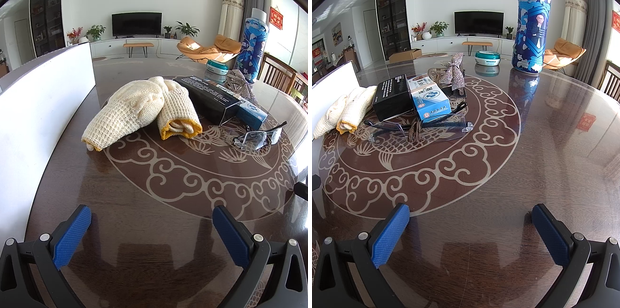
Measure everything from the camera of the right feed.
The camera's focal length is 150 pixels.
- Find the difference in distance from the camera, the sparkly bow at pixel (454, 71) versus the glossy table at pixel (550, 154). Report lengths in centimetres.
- The sparkly bow at pixel (454, 71) is farther by 5 cm.
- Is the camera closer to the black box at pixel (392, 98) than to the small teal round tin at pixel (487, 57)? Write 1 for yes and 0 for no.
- 1
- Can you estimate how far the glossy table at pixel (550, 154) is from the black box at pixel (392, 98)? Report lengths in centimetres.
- Close to 22 cm.
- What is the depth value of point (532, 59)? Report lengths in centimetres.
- Around 28 cm.
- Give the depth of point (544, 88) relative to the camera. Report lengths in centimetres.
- 27 cm.
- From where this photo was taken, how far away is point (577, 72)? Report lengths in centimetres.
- It's 161 cm away.
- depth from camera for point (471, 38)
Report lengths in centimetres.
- The camera is 200 cm from point (471, 38).
